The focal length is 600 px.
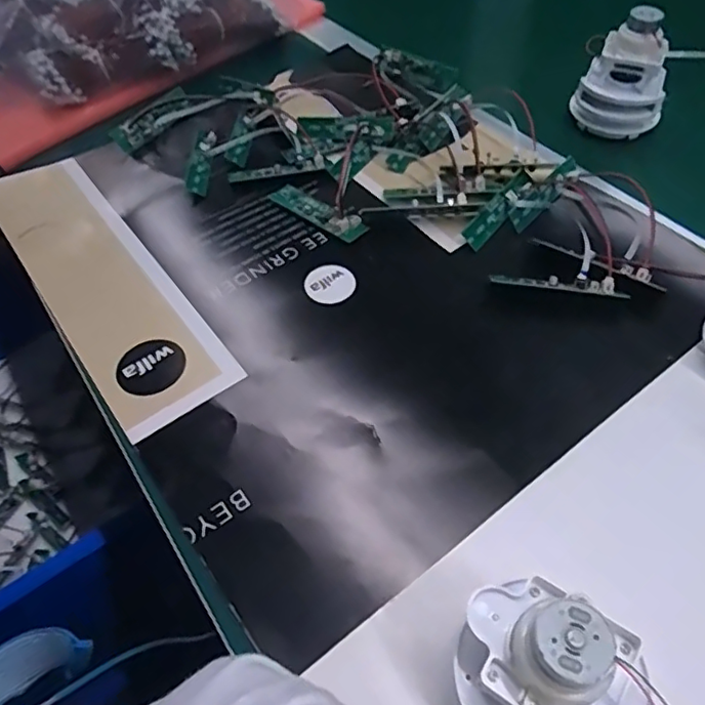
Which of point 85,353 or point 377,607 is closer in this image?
point 377,607

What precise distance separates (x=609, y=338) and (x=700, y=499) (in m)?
0.104

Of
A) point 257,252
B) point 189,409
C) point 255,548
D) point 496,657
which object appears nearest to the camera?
point 496,657

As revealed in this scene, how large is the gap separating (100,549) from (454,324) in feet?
1.120

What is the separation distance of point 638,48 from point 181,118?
37.7 cm

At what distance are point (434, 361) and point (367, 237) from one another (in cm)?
11.8

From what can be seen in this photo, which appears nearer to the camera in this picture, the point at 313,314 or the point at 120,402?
the point at 120,402

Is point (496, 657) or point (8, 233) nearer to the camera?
point (496, 657)

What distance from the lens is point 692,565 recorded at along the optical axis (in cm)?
27.9

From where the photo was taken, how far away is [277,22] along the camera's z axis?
60.8 cm

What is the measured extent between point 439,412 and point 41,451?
572mm

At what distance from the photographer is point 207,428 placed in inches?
13.28

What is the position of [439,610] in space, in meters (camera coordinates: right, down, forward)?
(0.039, 0.116, 0.267)

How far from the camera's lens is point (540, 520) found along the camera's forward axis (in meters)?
0.292

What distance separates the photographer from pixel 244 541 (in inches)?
11.72

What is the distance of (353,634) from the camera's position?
26.1 centimetres

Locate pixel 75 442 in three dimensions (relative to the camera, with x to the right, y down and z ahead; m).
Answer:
(-0.328, 0.106, 0.704)

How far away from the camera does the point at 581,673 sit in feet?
0.586

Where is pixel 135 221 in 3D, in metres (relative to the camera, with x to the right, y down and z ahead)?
(-0.166, -0.100, 0.455)

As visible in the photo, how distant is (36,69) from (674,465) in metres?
0.581

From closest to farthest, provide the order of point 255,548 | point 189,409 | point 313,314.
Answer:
point 255,548 < point 189,409 < point 313,314

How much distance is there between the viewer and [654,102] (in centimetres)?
46.6

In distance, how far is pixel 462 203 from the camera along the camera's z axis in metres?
0.424
